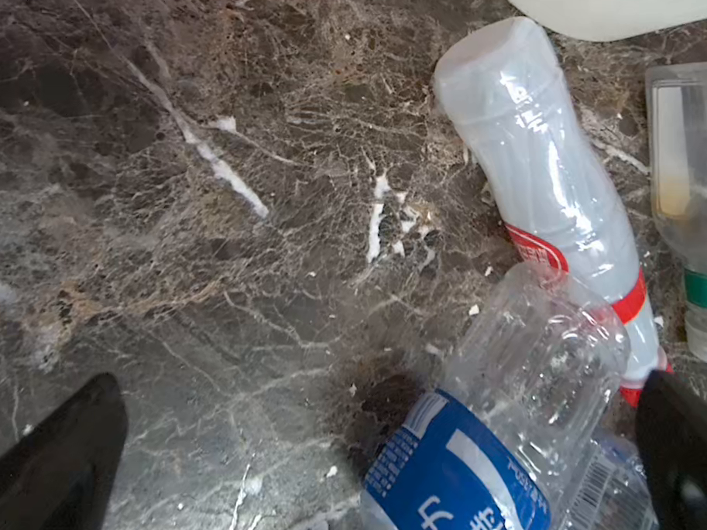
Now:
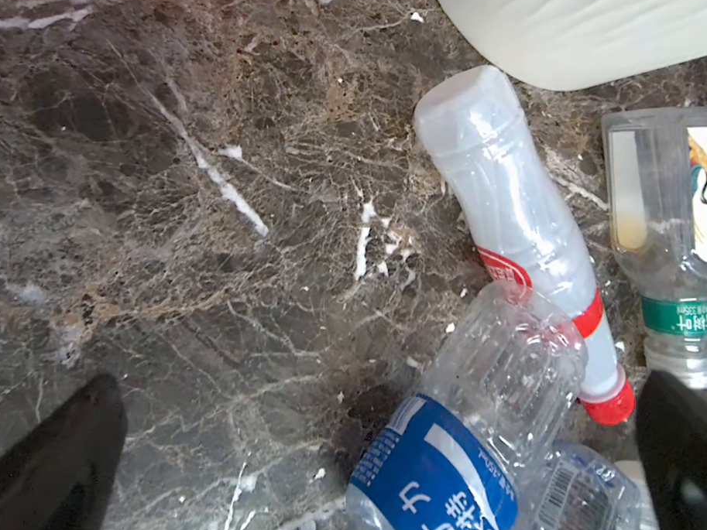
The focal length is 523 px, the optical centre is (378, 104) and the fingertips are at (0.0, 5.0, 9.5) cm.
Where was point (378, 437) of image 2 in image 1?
[394, 437]
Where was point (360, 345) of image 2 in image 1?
[374, 333]
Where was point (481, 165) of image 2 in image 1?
[512, 134]
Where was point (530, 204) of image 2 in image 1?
[568, 179]
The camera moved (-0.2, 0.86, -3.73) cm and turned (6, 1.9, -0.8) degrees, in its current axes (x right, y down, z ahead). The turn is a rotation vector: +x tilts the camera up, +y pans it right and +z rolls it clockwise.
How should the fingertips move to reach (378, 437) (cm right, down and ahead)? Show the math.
In image 1: (394, 437)
Lens distortion: small
With the camera's turn undone = (394, 437) rotated by (-6, -1.9, 0.8) degrees = (372, 520)
Parallax in y = 520 − 437 = 83 px
Pixels from centre = 520 − 104 = 416 px
Depth = (focal length × move down − pixels from centre × move ahead) / parallax = (523 × 0.86 − 416 × (-3.73)) / 83 = (449.78 − (-1551.68)) / 83 = 2001.46 / 83 = 24.1 cm
Right of the camera ≈ 0.0 cm
Down from the camera ≈ 14.4 cm
From the fingertips = (right, down, depth) − fingertips = (0.0, 14.4, 24.1) − (0.0, 5.0, 9.5) = (0.0, 9.4, 14.6) cm
Would closing now pinch that exact spot? no
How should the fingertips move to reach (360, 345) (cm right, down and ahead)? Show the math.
In image 1: (374, 333)
Lens distortion: small
With the camera's turn undone = (374, 333) rotated by (-6, -1.9, 0.8) degrees = (352, 402)
Parallax in y = 402 − 345 = 57 px
Pixels from centre = 402 − 104 = 298 px
Depth = (focal length × move down − pixels from centre × move ahead) / parallax = (523 × 0.86 − 298 × (-3.73)) / 57 = (449.78 − (-1111.54)) / 57 = 1561.32 / 57 = 27.4 cm
Right of the camera ≈ -0.9 cm
Down from the camera ≈ 11.8 cm
From the fingertips = (right, down, depth) − fingertips = (-0.9, 11.8, 27.4) − (0.0, 5.0, 9.5) = (-0.9, 6.8, 17.9) cm
Would closing now pinch that exact spot? no
